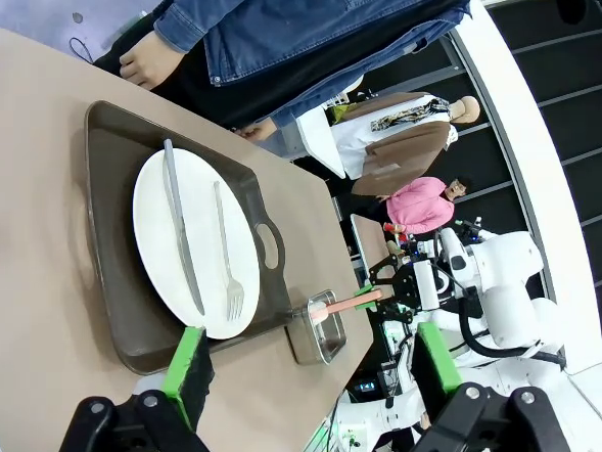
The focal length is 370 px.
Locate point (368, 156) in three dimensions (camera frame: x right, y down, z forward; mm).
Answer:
(390, -401, 2105)

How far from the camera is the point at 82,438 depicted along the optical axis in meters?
0.075

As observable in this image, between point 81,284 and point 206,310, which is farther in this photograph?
point 206,310

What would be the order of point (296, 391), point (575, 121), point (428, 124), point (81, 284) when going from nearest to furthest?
point (81, 284) < point (296, 391) < point (428, 124) < point (575, 121)

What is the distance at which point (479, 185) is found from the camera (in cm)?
457.8

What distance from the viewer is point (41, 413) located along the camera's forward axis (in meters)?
0.208

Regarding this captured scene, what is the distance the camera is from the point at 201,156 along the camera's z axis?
543 mm

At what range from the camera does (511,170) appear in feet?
13.956

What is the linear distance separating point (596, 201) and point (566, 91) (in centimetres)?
144.8

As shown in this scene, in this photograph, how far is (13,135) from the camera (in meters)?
0.257

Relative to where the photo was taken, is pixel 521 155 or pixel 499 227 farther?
pixel 499 227

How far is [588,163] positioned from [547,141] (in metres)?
0.616

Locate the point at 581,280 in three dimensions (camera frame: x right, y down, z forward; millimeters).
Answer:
(3441, 663, 3616)

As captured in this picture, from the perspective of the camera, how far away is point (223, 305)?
0.467 metres

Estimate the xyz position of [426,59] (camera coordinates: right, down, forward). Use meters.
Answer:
(1.714, -2.282, 4.546)

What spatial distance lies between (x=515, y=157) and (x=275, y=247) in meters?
4.348

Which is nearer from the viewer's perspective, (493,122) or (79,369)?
(79,369)

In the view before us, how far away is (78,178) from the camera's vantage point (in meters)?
0.324

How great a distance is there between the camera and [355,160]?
2.135 m

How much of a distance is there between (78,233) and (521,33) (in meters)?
5.384

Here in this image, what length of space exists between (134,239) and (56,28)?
1.589 meters

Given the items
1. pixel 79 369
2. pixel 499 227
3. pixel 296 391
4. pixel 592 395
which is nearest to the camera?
pixel 79 369

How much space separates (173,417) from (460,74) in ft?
17.450
